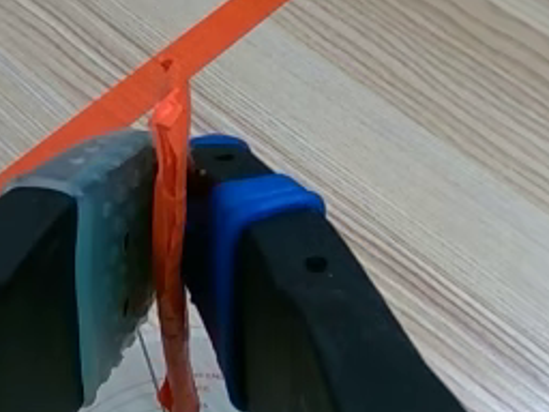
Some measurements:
How far off is point <161, 213> from whoever took this picture? (Unit: centimeters)
Answer: 11.9 cm
Point <457, 378> — depth? (Unit: centimeters)
Answer: 29.4 cm
Estimate the extra distance from the camera to point <211, 33> compared with point <271, 322>. (Unit: centimeters)
Answer: 27.8 cm
